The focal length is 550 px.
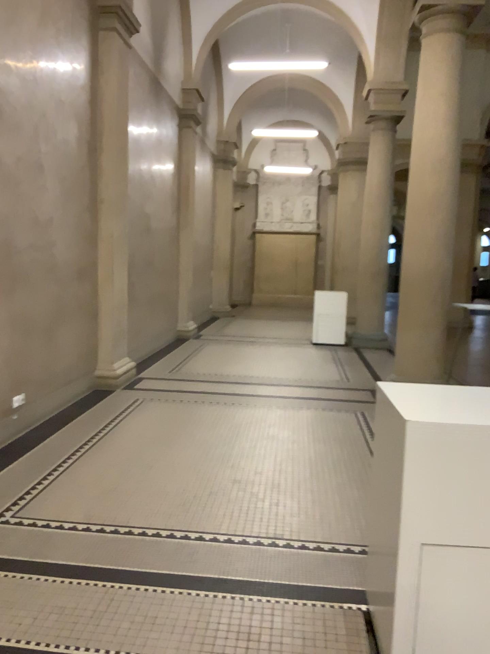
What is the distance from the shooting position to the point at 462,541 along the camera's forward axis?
1.84 meters

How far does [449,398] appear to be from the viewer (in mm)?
2055

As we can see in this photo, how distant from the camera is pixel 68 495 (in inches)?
134

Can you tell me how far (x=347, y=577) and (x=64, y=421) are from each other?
3.09 metres

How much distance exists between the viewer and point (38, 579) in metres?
2.51

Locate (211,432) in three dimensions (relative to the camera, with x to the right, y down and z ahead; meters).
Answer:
(-0.30, 0.93, 4.75)

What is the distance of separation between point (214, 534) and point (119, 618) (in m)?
0.80

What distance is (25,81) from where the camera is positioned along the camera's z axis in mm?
4352

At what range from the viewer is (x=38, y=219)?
15.2ft

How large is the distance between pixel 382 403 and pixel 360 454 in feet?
7.48

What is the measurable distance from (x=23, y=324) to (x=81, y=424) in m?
1.00

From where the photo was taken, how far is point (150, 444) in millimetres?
4367

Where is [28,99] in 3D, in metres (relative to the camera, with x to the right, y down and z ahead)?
(-1.75, -1.81, 4.38)

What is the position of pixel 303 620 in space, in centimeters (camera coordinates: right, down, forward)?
(24, 124, 229)

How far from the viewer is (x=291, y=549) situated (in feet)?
9.34

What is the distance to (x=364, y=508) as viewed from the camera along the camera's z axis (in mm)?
3055

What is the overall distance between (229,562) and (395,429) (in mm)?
1265

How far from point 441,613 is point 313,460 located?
2.29m
